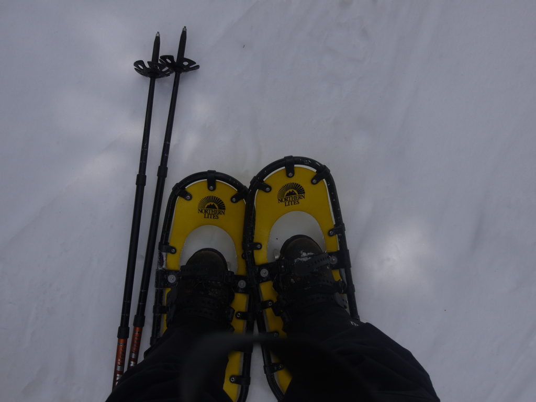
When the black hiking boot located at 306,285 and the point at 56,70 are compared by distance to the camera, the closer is the black hiking boot located at 306,285.
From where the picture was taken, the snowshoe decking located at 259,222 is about 35.3 inches away.
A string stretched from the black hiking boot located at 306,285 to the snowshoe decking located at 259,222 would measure 7.2 inches.
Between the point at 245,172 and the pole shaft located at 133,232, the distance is 12.2 inches.
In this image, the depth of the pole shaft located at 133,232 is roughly 35.2 inches.
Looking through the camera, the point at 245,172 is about 38.5 inches away.
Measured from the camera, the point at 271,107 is 39.3 inches away.
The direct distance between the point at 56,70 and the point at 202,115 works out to 16.0 inches.
